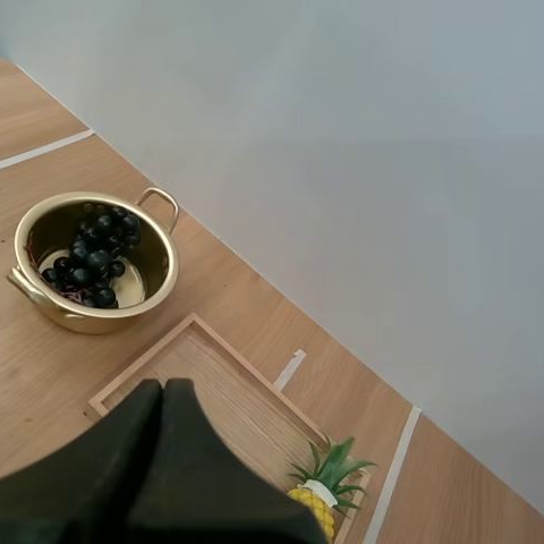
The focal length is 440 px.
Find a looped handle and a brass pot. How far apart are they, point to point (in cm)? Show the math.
Looped handle: at (149, 192), depth ≈ 51.1 cm
Brass pot: at (43, 238), depth ≈ 47.8 cm
Offset across the image ≈ 12.4 cm
Depth offset = 51.1 - 47.8 = 3.3 cm
Total distance = √(offset across the image² + depth offset²) = √(12.4² + 3.3²) = 12.8 cm
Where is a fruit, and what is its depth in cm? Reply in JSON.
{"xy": [116, 266], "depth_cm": 49.6}
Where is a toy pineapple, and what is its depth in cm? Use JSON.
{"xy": [320, 490], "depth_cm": 39.2}
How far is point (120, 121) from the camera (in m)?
0.636
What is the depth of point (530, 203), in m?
0.397
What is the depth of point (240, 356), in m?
0.495
